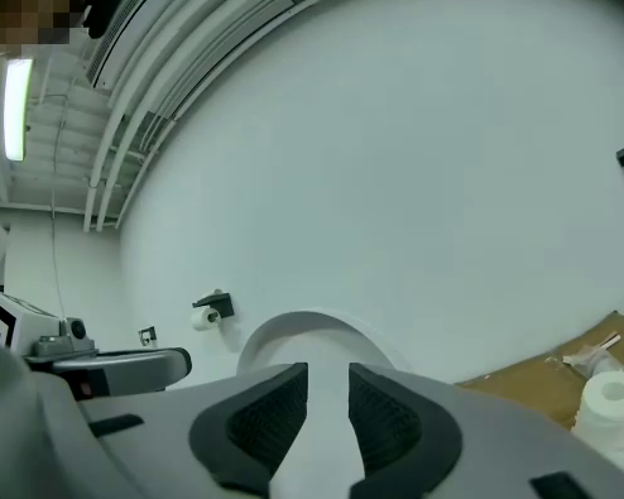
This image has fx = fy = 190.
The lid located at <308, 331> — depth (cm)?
28.8
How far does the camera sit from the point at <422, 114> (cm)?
45.5
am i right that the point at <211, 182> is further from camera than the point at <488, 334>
Yep.
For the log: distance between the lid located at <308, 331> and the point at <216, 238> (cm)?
70.9
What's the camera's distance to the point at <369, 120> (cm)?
53.2
